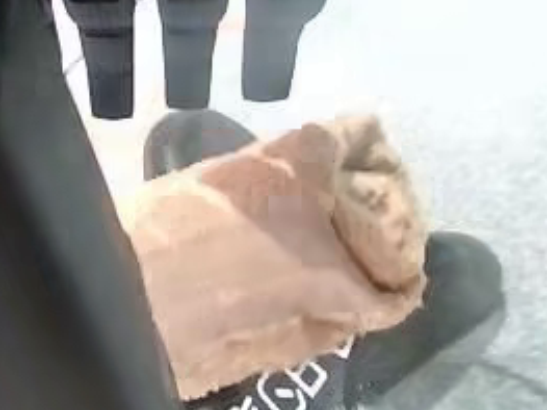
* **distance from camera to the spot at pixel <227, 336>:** 24.7 centimeters
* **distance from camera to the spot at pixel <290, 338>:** 25.2 centimeters
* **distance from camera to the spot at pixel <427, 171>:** 61.2 centimeters
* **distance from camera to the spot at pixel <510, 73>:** 61.3 centimeters
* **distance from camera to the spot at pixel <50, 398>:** 7.2 centimeters
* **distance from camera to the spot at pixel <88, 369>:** 7.3 centimeters
